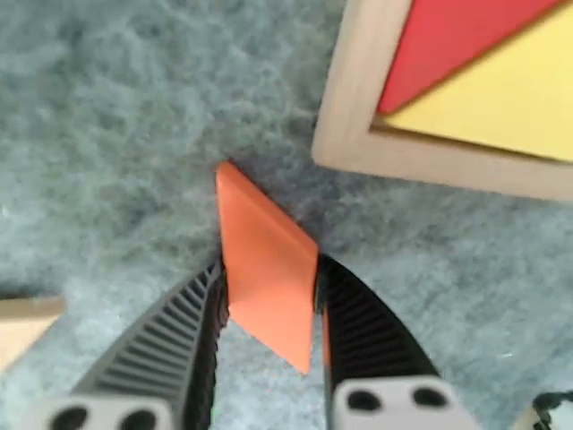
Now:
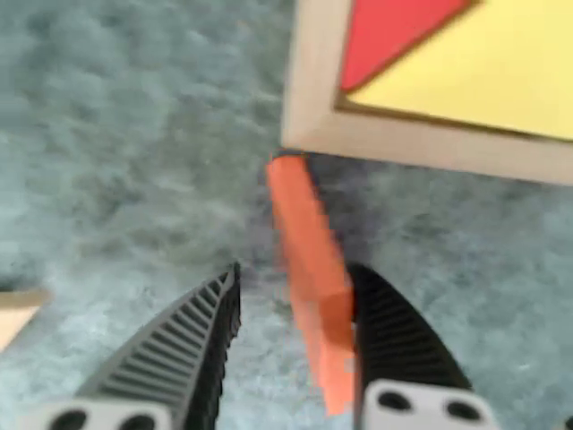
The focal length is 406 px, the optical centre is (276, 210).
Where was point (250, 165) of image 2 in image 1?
[277, 177]
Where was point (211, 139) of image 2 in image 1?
[241, 152]
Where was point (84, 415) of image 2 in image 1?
on the gripper
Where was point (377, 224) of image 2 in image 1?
[392, 233]
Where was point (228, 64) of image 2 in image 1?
[265, 80]
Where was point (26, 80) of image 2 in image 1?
[52, 89]
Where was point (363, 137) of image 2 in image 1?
[395, 157]
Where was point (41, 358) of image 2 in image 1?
[52, 359]
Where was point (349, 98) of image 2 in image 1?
[383, 120]
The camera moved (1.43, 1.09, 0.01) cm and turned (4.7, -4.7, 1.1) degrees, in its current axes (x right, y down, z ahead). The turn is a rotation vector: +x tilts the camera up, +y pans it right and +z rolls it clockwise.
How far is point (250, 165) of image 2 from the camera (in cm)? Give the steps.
Same point in image 1: (277, 177)
Lens distortion: small
Corrected for the turn = (277, 177) rotated by (-4.7, 4.7, -1.1) degrees = (310, 210)
Disparity in x = 310 − 250 = 60 px
Pixels from centre = 310 − 276 = 34 px
Depth = (focal length × move right − pixels from centre × move ahead) ÷ disparity = (406 × 1.43 − 34 × 0.01) ÷ 60 = (580.58 − 0.34) ÷ 60 = 580.24 ÷ 60 = 9.7 cm
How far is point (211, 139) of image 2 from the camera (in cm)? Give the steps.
Same point in image 1: (241, 152)
Lens distortion: small
Corrected for the turn = (241, 152) rotated by (-4.7, 4.7, -1.1) degrees = (274, 186)
Disparity in x = 274 − 211 = 63 px
Pixels from centre = 274 − 276 = -2 px
Depth = (focal length × move right − pixels from centre × move ahead) ÷ disparity = (406 × 1.43 − (-2) × 0.01) ÷ 63 = (580.58 − (-0.02)) ÷ 63 = 580.6 ÷ 63 = 9.2 cm
